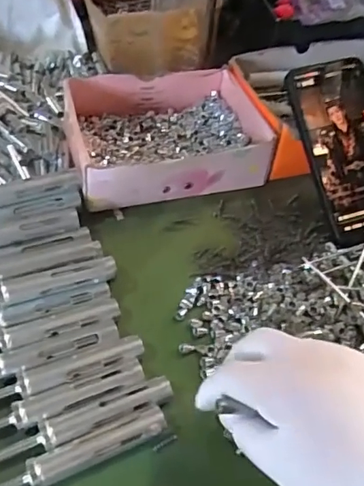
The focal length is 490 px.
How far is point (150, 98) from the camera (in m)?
0.447
